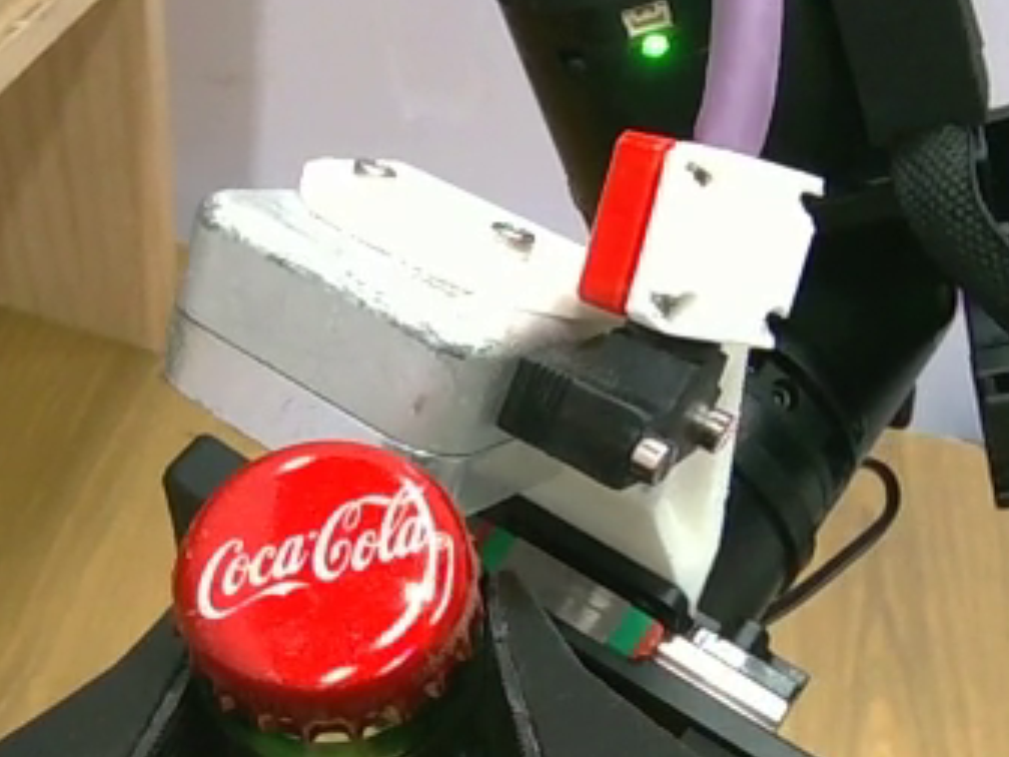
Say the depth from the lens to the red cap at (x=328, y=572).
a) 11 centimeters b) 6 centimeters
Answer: a
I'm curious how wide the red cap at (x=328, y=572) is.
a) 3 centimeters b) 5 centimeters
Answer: a
